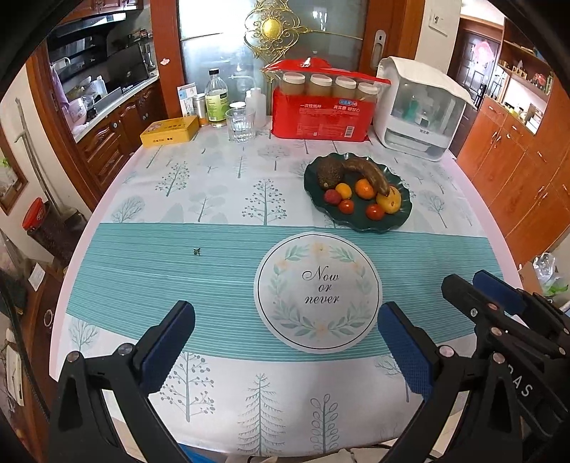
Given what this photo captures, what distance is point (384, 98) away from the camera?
497mm

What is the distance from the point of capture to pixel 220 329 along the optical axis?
0.285 meters

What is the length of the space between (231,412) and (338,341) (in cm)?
18.1

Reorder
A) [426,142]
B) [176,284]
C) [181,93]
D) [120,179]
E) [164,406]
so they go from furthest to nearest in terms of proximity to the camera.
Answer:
[181,93] → [426,142] → [120,179] → [176,284] → [164,406]

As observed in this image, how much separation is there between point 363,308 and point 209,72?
2.353ft

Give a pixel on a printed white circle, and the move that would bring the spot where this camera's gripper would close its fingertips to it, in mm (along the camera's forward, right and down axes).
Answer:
(317,292), offset (194, 51, 43)

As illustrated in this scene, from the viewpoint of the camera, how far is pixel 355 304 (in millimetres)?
314

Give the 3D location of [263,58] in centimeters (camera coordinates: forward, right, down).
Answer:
(53.0, -6.6, -59.7)

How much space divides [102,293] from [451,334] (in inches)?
24.94

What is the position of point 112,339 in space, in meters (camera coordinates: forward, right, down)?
(0.251, -0.283, 0.162)

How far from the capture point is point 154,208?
411 mm

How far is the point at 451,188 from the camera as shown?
0.504 metres

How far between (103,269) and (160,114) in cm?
202.6

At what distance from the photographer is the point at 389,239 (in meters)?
0.388

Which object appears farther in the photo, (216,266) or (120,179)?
(120,179)

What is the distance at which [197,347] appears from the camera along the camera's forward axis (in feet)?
0.873

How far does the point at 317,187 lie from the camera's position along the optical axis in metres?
0.433

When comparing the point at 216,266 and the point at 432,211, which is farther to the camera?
the point at 432,211
